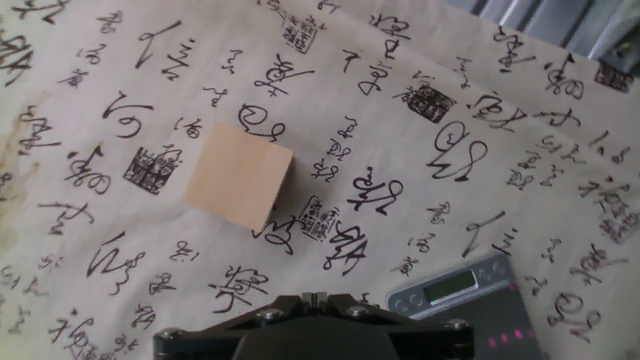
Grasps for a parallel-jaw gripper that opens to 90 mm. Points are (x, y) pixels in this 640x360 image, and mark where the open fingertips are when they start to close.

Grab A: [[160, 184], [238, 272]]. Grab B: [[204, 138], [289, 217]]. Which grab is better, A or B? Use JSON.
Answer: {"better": "B", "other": "slips"}

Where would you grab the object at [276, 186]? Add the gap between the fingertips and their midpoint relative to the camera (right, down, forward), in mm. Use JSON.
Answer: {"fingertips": [[195, 159], [295, 200]], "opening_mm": 83, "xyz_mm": [-59, 3, 344]}

